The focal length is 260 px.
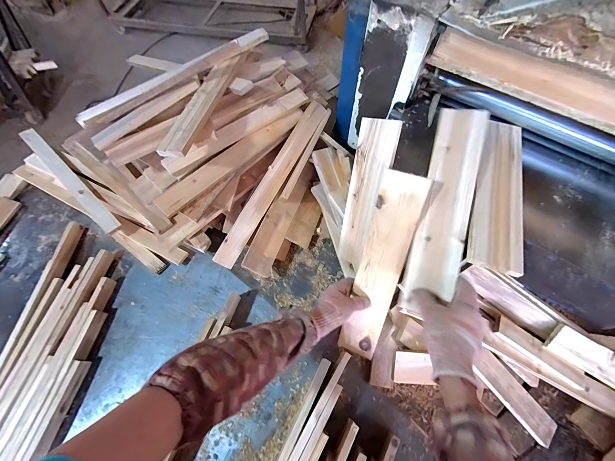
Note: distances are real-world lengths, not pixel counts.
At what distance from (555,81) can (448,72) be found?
0.536 feet

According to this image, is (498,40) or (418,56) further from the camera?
(418,56)

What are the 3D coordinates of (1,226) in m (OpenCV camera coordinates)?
(-0.879, -0.011, 0.761)

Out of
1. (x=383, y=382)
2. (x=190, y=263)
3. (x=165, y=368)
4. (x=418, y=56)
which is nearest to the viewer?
(x=165, y=368)

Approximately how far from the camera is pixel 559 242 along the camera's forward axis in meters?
0.441

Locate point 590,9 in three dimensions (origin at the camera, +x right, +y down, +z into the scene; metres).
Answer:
(0.399, -0.312, 0.374)

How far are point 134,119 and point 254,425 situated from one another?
706 mm

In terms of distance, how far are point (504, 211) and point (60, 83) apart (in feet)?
9.134

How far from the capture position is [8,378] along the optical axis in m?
0.561

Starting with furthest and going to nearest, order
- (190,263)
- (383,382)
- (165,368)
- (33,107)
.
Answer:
(33,107)
(190,263)
(383,382)
(165,368)

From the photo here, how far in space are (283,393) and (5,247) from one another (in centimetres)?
87.5

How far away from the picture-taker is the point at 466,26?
0.434m

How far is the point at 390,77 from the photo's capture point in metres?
0.565

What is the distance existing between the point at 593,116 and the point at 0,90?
2.637 meters

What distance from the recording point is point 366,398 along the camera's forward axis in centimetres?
56.7

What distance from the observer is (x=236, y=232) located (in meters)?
0.646

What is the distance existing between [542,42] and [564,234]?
0.309 meters

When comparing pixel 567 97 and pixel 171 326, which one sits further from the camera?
pixel 171 326

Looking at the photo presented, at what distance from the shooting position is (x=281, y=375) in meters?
0.587

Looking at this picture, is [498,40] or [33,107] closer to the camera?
[498,40]

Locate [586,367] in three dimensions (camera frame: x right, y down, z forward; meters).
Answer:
(0.522, 0.257, 0.497)

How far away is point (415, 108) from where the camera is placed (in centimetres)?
59.9

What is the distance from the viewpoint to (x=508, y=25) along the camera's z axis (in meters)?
0.422
